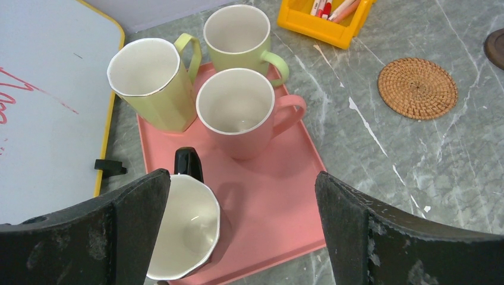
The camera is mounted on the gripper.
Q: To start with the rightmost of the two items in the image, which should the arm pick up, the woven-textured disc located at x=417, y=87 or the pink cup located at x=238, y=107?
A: the woven-textured disc
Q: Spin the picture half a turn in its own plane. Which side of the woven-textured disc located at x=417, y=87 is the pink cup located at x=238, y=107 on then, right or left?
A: right
